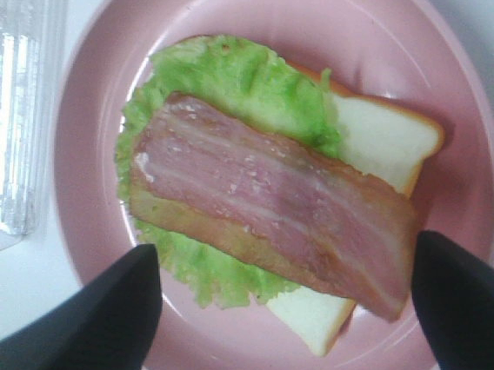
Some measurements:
Report the depth value at the bacon strip. -> 17.8cm
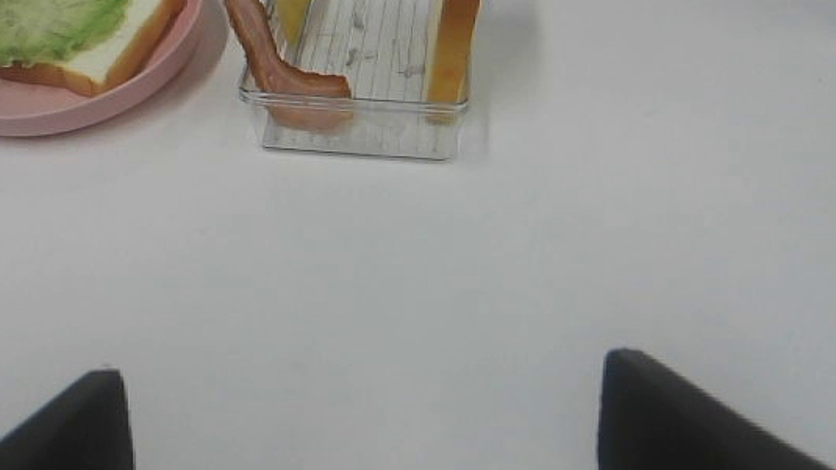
Report the depth value at the crust seen at (46, 74). -> 50.0cm
